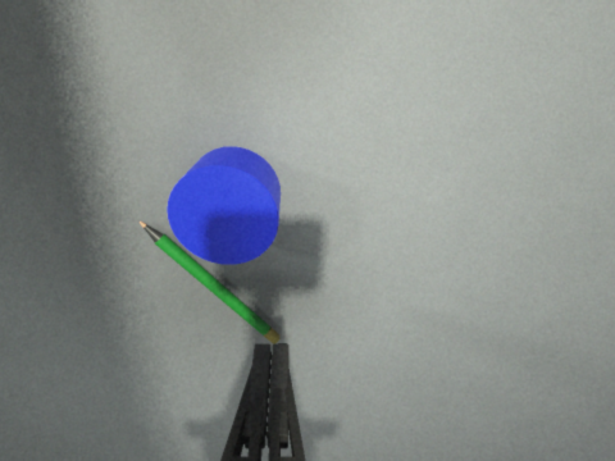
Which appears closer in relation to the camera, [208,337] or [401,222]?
[401,222]

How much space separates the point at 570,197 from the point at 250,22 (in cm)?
20.0

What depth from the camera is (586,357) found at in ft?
0.843

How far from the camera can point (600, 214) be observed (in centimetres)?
19.1

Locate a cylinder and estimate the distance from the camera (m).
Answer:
[227, 206], 0.137 m

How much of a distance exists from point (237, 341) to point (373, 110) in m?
0.188

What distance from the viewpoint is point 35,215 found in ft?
0.563

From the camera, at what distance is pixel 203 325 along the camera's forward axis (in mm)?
222

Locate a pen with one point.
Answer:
(210, 283)

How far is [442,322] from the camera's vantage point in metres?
0.230

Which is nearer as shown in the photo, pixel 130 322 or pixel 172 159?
pixel 172 159

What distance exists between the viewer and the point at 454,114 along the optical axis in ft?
0.517

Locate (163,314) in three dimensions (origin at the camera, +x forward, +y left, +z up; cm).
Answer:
(21.5, 10.6, -6.2)

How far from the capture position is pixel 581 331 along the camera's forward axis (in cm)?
24.1

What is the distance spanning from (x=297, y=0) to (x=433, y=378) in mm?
285

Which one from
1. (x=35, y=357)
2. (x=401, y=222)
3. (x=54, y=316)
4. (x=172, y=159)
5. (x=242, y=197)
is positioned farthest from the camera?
(x=35, y=357)

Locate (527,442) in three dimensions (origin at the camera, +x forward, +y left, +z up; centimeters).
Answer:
(32.0, -22.2, -21.6)

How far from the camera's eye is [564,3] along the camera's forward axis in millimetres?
137

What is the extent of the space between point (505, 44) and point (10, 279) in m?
0.320
